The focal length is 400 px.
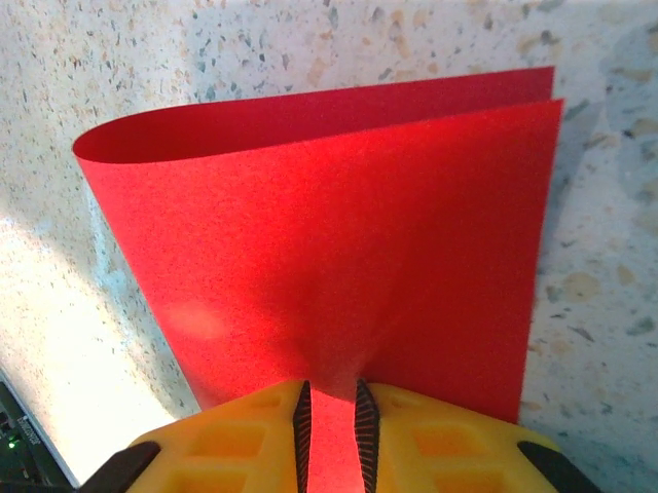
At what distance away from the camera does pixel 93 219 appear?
16.8 centimetres

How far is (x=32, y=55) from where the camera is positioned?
16.6 centimetres

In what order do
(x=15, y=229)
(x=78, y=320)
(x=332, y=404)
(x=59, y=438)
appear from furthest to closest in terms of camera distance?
(x=59, y=438) > (x=15, y=229) > (x=78, y=320) > (x=332, y=404)

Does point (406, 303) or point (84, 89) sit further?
point (84, 89)

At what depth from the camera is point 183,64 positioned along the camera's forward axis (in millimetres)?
105

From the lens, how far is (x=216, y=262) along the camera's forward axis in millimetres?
97

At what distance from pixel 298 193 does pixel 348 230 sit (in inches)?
0.49

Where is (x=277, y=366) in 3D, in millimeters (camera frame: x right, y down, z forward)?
(-13, 29, 101)

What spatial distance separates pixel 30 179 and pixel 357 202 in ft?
0.695

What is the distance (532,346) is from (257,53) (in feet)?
0.261

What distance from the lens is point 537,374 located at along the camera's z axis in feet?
0.218

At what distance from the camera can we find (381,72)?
2.77 inches

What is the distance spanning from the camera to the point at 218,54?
0.313 ft

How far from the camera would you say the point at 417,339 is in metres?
0.078

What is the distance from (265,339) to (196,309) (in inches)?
0.94

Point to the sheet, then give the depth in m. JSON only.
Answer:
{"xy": [339, 226], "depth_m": 0.078}

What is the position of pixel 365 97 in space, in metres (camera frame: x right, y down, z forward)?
(0.006, -0.028, 0.073)

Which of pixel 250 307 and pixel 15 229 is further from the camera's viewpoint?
pixel 15 229
